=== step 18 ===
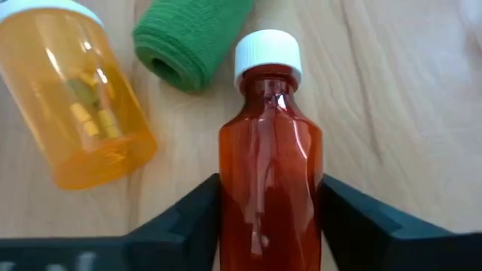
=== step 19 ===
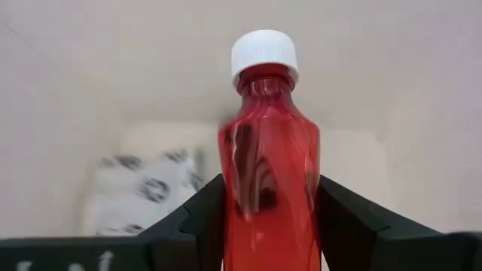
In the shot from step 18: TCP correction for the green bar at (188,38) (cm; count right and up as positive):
-3.4, 6.0
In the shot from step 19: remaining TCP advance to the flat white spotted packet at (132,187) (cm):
13.9
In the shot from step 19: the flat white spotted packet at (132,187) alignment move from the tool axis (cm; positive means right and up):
-13.4, -9.0
